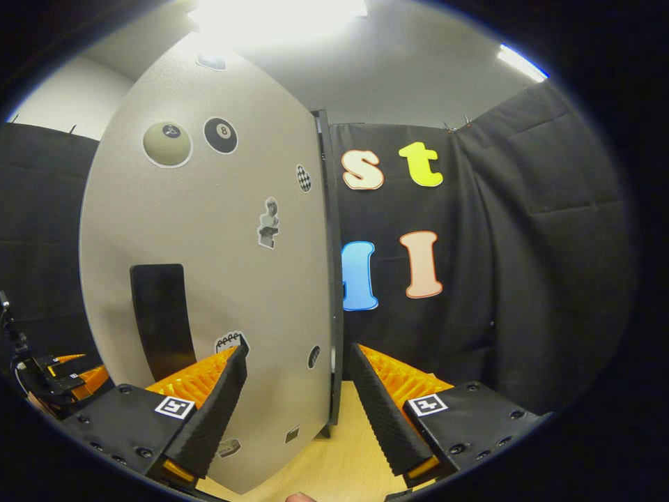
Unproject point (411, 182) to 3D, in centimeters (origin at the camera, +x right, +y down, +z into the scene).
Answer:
(32.9, -31.8, 85.2)

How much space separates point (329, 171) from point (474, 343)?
0.892 m

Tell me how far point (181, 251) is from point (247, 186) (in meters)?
0.099

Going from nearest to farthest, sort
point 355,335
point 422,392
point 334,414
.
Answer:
point 422,392, point 334,414, point 355,335

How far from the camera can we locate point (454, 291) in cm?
76.2

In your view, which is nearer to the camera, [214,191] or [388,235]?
[214,191]

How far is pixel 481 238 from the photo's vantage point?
75.8 centimetres

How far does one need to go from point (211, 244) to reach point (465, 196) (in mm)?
953

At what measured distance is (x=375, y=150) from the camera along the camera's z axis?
89.3 cm

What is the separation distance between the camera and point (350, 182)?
86.3 centimetres

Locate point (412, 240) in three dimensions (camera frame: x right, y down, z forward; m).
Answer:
(0.297, -0.044, 0.812)

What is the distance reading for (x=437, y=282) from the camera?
0.778 m

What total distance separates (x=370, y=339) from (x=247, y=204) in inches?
29.62

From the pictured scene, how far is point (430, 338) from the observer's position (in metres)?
0.757

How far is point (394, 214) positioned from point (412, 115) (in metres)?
0.696

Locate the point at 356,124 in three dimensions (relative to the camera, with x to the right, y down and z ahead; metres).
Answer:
(0.138, -0.705, 0.941)

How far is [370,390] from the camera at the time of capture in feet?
0.321

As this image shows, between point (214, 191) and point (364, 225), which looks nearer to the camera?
point (214, 191)

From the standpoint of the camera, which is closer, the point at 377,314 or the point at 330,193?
the point at 330,193

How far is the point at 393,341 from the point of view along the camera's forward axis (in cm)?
77.0

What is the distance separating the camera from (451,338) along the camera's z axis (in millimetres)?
739

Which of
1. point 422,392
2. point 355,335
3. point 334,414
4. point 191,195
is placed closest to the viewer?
point 422,392

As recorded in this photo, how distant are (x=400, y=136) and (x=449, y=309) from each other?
0.877 meters
